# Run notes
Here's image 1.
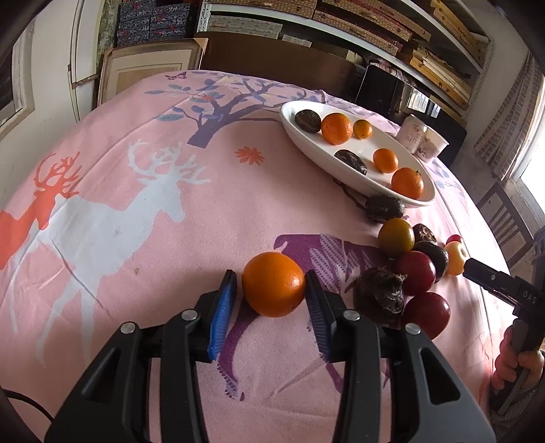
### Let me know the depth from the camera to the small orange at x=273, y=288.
4.0 in

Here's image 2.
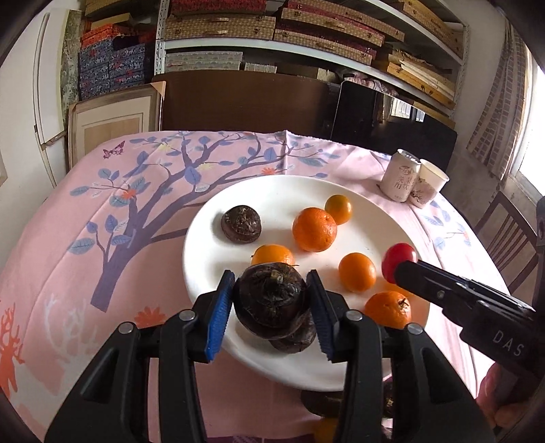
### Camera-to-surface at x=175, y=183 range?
11.1 in

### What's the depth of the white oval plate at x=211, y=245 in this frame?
7.7 in

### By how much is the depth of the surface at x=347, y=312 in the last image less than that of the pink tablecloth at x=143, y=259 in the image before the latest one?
1.6 in

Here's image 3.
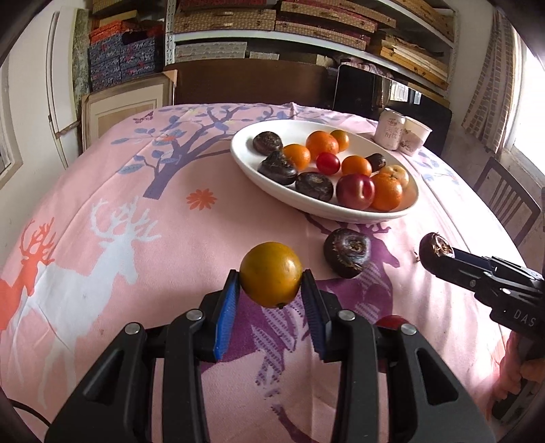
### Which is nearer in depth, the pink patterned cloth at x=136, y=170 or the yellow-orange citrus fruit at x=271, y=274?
the yellow-orange citrus fruit

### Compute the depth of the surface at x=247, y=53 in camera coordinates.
34.1 in

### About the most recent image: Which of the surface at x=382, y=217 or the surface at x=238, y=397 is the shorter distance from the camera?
the surface at x=238, y=397

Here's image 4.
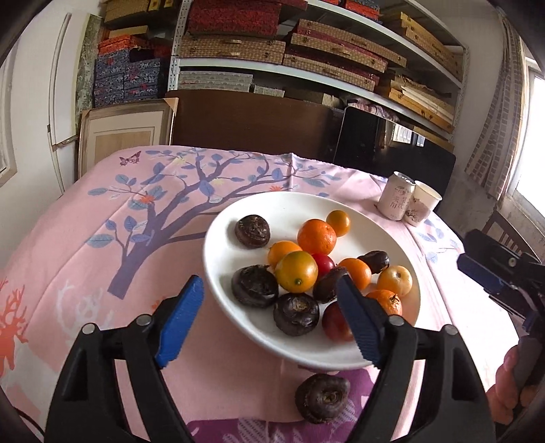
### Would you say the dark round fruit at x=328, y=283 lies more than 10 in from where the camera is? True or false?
false

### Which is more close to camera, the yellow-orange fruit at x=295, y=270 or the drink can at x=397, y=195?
the yellow-orange fruit

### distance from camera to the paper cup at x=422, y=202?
13.6 in

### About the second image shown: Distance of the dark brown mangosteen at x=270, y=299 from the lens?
3.8 in

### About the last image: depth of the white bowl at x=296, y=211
12.1 in

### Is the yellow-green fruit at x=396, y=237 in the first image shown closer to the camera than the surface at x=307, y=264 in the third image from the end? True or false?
true

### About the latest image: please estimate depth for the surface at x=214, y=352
5.7 in

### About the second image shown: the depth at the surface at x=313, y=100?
35.7 in

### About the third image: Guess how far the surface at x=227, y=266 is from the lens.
6.3 in

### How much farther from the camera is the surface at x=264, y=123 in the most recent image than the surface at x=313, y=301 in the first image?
34.9 in

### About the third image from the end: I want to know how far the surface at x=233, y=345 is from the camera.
4.4 in

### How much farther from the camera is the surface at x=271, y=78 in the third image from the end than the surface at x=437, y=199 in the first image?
21.1 in

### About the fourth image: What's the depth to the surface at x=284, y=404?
4.6 in

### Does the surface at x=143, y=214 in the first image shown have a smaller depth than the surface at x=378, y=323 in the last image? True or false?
false

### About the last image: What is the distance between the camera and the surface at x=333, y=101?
40.6 in

